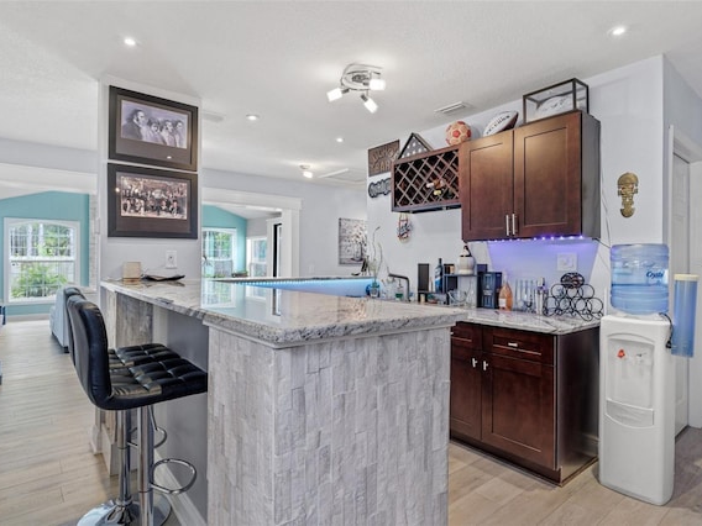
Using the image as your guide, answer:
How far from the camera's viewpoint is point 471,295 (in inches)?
137

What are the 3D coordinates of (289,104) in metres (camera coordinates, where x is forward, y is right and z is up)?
(3.33, -0.50, 1.29)

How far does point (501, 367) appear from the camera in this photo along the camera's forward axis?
8.49 ft

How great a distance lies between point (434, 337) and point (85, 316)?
3.64 ft

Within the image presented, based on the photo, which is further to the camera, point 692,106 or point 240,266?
point 240,266

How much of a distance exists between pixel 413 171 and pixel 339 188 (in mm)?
3371

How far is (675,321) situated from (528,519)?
1339 mm

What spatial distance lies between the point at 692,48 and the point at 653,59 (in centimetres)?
19

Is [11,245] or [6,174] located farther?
[11,245]

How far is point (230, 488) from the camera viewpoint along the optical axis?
111cm

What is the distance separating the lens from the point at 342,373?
1053mm

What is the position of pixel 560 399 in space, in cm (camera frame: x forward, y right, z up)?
(234, 118, -77)

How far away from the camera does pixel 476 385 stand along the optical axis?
2.73 meters

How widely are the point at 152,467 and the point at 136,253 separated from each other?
1.80m

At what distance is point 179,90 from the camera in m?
3.05

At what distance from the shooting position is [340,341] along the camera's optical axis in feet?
3.43

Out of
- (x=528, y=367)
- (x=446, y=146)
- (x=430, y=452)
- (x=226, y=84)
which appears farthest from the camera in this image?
(x=446, y=146)

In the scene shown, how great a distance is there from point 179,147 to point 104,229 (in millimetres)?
813

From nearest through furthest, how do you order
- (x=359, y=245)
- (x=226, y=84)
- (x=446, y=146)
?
1. (x=226, y=84)
2. (x=446, y=146)
3. (x=359, y=245)

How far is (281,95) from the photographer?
10.3ft

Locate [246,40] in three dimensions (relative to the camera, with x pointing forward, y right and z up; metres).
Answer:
(2.34, -0.59, 1.27)

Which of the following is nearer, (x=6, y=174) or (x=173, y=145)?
(x=173, y=145)

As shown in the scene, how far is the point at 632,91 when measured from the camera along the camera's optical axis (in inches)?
104
